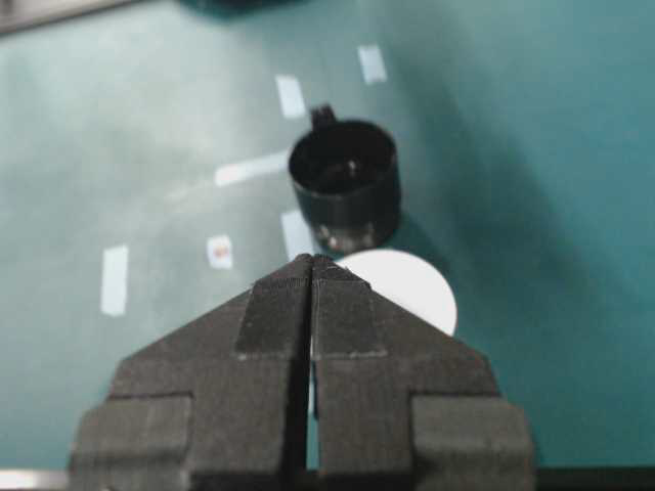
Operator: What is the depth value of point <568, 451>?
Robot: 13.8 in
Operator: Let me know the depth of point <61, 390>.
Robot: 16.9 in
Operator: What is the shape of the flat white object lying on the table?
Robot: Round, like a disc
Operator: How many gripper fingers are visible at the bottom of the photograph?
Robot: Two gripper fingers are visible.
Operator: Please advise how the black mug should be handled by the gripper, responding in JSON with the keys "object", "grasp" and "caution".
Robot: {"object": "black mug", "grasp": "close the fingers gently on the handle or the rim", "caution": "keep it upright and avoid knocking it over"}
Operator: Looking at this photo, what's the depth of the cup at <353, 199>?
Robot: 16.0 in
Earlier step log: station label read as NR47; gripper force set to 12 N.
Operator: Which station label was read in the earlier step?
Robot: NR47
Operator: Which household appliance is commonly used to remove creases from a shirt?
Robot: A clothes iron
